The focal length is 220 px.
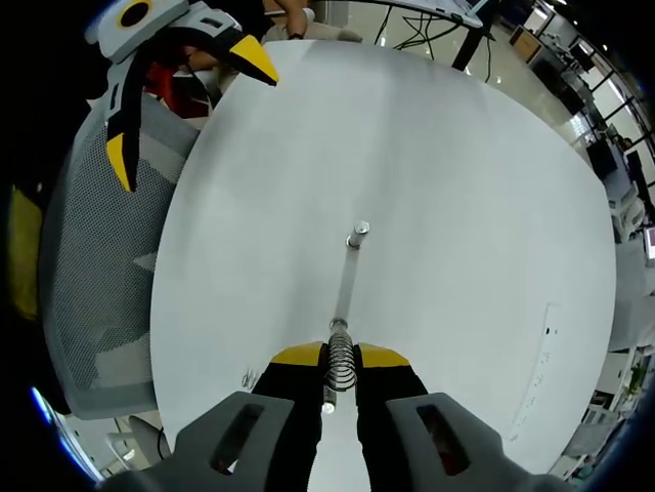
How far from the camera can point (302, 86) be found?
25.4 centimetres

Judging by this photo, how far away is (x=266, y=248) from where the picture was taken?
21.5 cm

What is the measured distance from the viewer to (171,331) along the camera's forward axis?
0.643ft

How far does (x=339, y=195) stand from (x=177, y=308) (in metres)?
0.232

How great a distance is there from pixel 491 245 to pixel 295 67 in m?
0.403

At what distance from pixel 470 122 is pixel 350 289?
317mm

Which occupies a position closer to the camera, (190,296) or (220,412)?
(220,412)

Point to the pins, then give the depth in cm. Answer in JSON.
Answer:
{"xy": [355, 236], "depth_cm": 17.6}

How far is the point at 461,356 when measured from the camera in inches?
7.90

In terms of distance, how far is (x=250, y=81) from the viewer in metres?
0.258

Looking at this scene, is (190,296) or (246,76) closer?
(190,296)

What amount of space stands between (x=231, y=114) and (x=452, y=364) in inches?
17.34

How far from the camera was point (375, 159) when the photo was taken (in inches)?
9.22

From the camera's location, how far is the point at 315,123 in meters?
0.241

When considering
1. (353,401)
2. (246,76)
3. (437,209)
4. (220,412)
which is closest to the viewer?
(220,412)

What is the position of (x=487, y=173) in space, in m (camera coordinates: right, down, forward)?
(0.214, -0.108, 0.238)

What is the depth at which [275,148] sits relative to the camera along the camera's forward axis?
0.234 m

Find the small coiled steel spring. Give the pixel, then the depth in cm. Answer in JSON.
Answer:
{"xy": [341, 364], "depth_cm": 10.0}

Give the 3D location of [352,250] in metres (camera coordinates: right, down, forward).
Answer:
(0.016, 0.000, 0.217)
